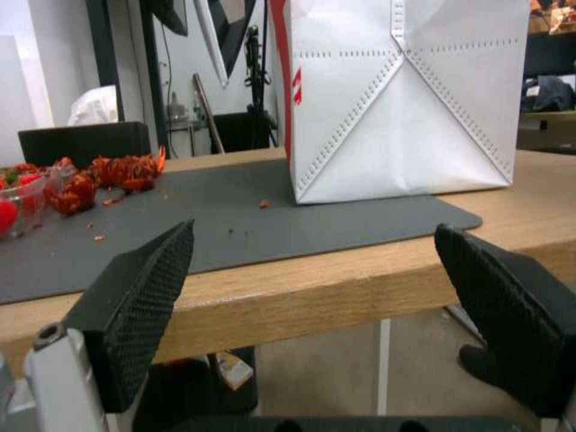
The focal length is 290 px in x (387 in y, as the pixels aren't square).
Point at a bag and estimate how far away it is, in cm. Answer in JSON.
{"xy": [408, 108], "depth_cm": 25.5}
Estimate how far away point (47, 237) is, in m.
0.26
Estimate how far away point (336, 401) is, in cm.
116.8
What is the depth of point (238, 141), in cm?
282.7
